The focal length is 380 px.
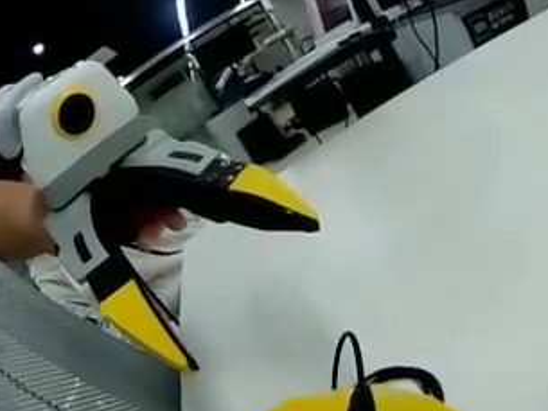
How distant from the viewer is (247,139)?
4074 mm

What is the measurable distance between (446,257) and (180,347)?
15.0cm

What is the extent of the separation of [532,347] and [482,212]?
109 mm

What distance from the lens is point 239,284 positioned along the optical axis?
0.329 meters

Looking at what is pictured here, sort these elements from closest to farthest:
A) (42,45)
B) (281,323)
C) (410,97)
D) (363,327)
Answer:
(363,327) < (281,323) < (410,97) < (42,45)

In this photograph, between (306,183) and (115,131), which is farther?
(306,183)

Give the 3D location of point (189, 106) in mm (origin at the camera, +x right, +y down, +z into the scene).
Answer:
(-1187, -1333, 5016)

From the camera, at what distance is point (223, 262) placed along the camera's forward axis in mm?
391

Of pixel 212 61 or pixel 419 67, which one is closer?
pixel 419 67

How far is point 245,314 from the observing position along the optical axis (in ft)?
0.916

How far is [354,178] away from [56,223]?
27.7cm

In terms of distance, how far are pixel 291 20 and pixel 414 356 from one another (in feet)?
18.001

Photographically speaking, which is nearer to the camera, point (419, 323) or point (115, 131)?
point (419, 323)

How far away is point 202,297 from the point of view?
353mm

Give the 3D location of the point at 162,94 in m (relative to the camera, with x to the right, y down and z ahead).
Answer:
(-1.688, -1.613, 5.295)

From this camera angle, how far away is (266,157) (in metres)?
4.111

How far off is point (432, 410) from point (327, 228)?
0.237 metres

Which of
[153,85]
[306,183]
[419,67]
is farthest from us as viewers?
[153,85]

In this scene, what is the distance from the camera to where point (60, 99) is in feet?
0.590

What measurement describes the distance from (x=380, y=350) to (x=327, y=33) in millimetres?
756

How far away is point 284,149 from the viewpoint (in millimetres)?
4121

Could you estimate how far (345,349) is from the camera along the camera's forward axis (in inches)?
7.41

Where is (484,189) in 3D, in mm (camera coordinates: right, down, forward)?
(141, -11, 229)
